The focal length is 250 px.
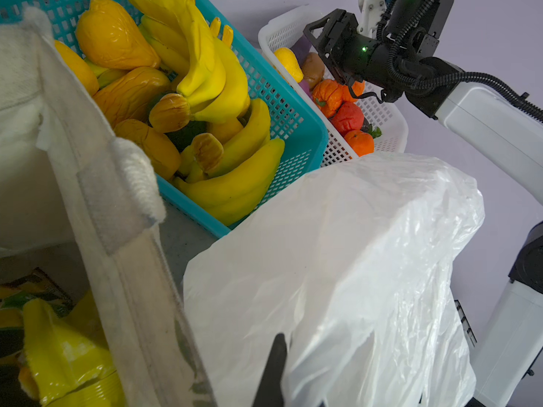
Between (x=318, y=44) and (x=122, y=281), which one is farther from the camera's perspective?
(x=318, y=44)

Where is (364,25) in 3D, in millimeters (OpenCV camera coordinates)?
(158, -281, 414)

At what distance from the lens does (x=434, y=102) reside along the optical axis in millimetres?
316

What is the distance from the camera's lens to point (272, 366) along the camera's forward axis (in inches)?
2.96

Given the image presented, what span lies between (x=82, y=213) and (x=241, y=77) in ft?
0.85

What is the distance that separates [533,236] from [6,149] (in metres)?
0.44

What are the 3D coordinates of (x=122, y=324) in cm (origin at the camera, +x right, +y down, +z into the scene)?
(-6.9, 5.3, 12.1)

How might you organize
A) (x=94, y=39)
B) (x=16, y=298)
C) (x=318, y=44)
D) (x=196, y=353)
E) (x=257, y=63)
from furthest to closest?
(x=318, y=44)
(x=257, y=63)
(x=94, y=39)
(x=16, y=298)
(x=196, y=353)

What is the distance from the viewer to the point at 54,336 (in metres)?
0.15

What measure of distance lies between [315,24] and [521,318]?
1.694 ft

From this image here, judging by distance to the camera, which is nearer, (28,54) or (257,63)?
(28,54)

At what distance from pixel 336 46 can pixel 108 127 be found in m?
0.40

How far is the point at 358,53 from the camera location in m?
0.39

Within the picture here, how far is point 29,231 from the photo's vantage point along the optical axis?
20.9 centimetres

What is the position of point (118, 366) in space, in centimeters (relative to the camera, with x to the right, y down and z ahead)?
(-7.6, 7.7, 13.1)

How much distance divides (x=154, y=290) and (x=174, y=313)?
12mm

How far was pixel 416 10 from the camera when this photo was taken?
12.78 inches

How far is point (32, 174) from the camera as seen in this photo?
0.491ft

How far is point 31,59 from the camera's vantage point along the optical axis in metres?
0.11

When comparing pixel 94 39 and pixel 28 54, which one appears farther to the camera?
pixel 94 39

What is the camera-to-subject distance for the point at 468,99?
0.29 metres

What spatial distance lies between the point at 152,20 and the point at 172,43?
30 millimetres

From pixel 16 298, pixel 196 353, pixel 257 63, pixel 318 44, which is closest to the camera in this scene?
pixel 196 353
